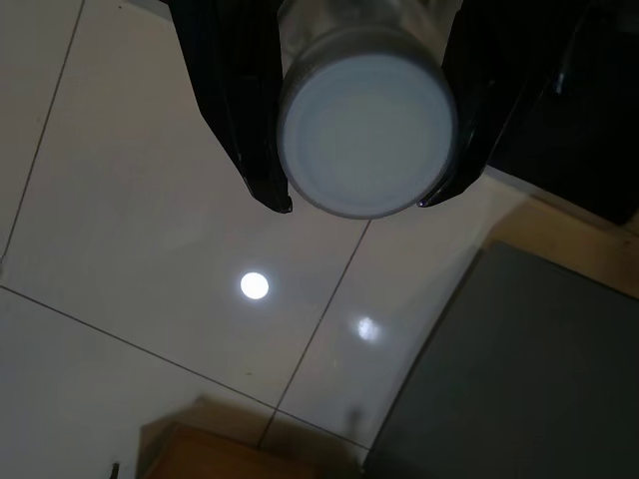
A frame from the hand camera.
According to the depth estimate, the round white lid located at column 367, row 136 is 0.075 meters from the camera.
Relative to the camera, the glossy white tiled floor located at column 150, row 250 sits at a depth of 0.778 meters.
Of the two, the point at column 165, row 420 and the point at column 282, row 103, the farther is the point at column 165, row 420.
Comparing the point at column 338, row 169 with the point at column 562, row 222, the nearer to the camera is the point at column 338, row 169.
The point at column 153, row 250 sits 0.778 meters from the camera.
